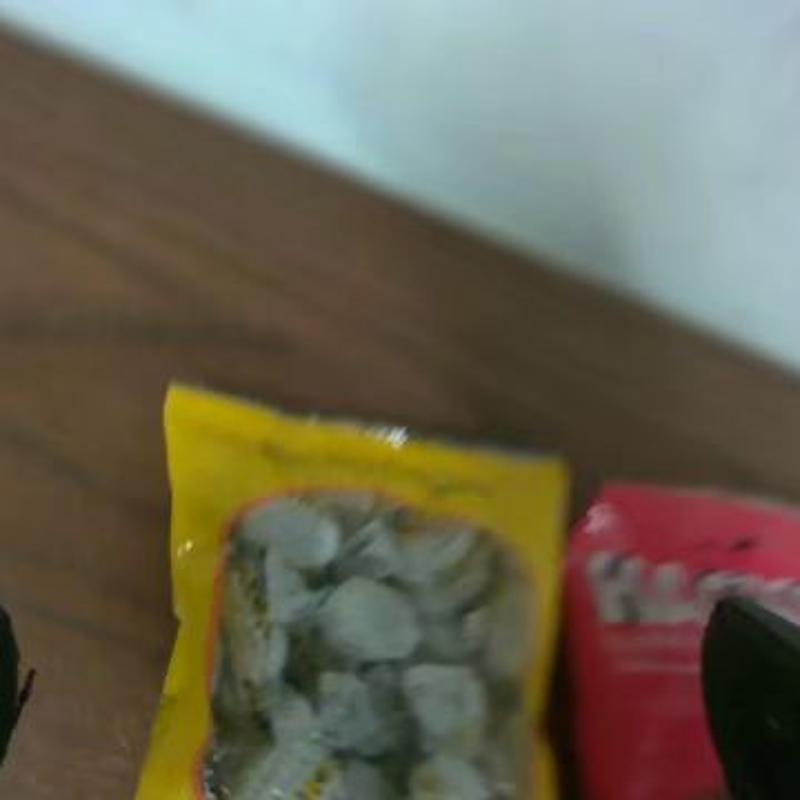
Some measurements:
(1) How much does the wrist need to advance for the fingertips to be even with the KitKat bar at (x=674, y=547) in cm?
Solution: roughly 9.6 cm
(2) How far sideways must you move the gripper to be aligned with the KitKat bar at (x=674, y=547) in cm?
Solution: right: 9.1 cm
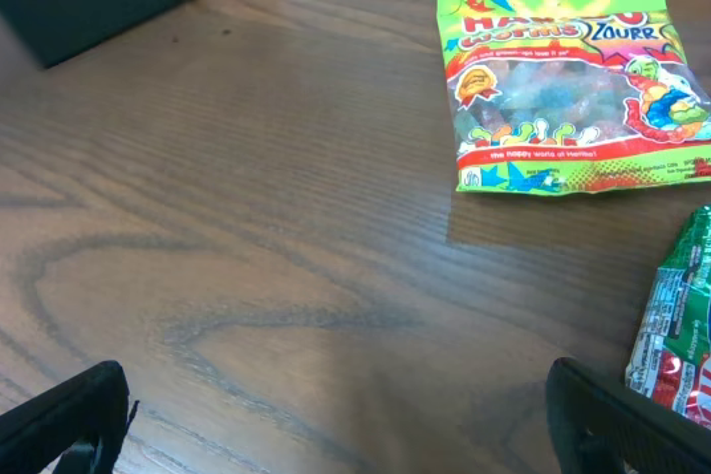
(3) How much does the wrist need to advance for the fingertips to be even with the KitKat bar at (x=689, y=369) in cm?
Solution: roughly 5.0 cm
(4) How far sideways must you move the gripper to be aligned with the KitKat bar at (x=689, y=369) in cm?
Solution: right: 13.0 cm
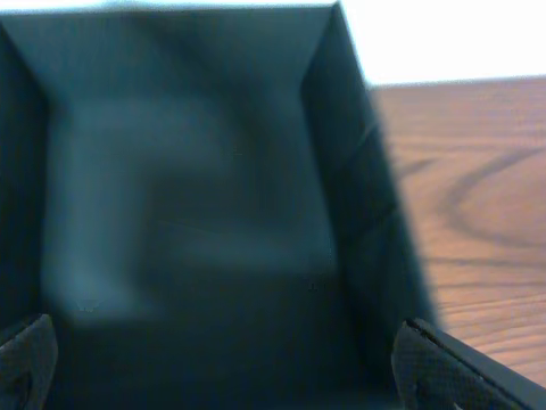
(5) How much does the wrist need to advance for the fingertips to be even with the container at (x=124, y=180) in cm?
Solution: roughly 15.1 cm
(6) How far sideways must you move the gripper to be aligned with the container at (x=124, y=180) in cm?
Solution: left: 6.3 cm
